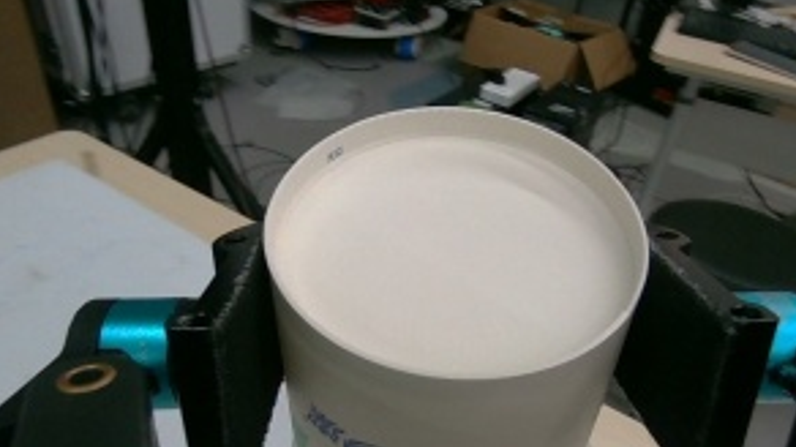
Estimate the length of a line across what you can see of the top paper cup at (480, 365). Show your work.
True size ~ 5.0 cm
Edges: (284, 365), (614, 365)
Size in the image = 614 - 284 = 330 px
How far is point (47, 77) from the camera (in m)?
1.847
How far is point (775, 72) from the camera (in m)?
1.127
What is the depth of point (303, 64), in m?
2.678
